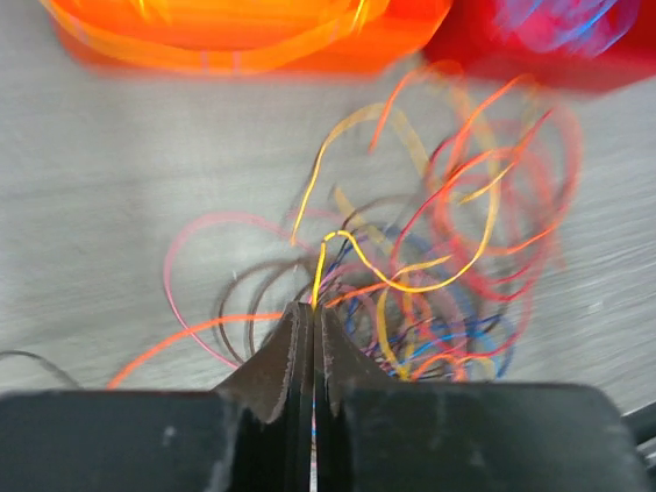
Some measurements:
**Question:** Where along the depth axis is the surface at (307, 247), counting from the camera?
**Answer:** The surface at (307, 247) sits about 26.1 cm away.

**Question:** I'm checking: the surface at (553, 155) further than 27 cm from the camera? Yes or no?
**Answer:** Yes

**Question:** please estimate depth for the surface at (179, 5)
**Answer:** Estimated at 23.4 cm.

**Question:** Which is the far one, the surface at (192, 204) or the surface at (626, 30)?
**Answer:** The surface at (626, 30), I'd say.

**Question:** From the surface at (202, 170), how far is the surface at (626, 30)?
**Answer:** Around 33.6 cm, point to point.

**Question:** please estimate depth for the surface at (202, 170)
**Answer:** Somewhere near 23.9 cm.

